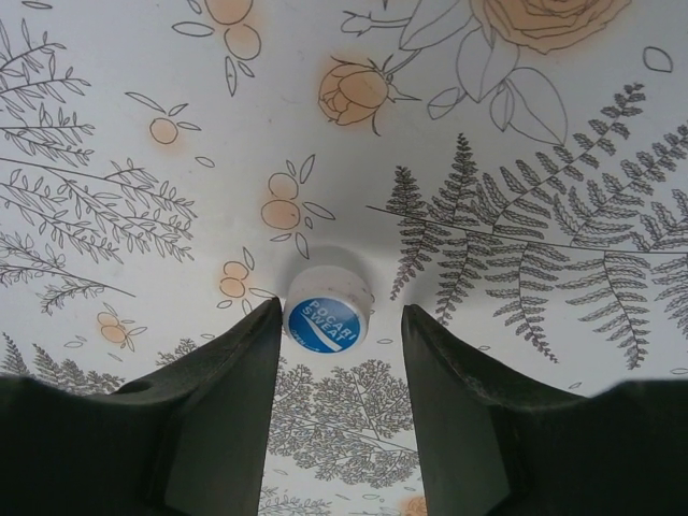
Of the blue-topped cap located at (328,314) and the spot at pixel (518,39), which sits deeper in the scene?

blue-topped cap located at (328,314)

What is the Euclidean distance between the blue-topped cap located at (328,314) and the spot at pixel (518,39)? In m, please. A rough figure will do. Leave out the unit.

0.09

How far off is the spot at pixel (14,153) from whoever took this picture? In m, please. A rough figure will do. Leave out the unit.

0.14

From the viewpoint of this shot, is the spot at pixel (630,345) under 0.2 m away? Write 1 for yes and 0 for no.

1

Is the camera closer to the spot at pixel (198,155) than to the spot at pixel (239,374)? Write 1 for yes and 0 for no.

0

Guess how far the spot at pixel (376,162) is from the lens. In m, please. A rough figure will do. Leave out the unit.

0.13

